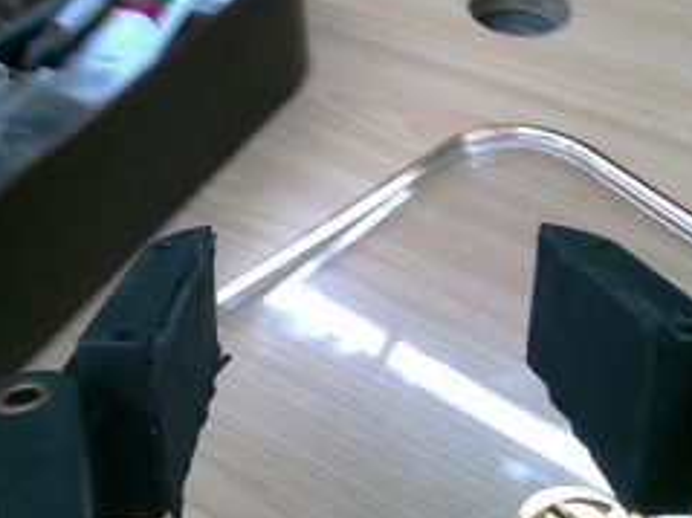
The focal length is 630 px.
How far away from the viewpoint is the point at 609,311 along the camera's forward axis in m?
0.08

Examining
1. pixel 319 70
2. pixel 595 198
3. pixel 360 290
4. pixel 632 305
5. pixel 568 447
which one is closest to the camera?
pixel 632 305

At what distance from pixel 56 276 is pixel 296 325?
0.08 metres

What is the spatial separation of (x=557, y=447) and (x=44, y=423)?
0.16m

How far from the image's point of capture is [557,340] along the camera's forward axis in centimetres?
9.4

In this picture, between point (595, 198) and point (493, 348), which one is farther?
point (595, 198)

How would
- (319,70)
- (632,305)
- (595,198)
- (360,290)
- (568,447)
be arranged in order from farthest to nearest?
(319,70) → (595,198) → (360,290) → (568,447) → (632,305)

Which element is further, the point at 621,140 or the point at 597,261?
the point at 621,140

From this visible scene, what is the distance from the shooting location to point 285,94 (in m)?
0.27

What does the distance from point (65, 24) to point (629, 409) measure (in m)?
0.23

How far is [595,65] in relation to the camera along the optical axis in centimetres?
28.2

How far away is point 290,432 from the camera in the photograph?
0.19 meters

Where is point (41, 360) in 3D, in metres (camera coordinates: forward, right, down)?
(0.203, -0.100, 0.033)

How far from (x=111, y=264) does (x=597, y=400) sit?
0.17 m

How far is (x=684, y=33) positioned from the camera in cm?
29.3

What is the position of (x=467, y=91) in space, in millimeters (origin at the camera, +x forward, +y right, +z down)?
(274, 53, -74)

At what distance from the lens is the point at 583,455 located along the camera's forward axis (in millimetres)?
184

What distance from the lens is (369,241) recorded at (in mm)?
228

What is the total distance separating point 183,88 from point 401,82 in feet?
0.35

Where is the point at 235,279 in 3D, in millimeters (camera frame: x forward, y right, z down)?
(221, -39, 7)

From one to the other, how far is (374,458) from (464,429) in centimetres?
2.8

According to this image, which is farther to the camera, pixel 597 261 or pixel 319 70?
pixel 319 70

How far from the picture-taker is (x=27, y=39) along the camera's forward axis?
0.751 ft
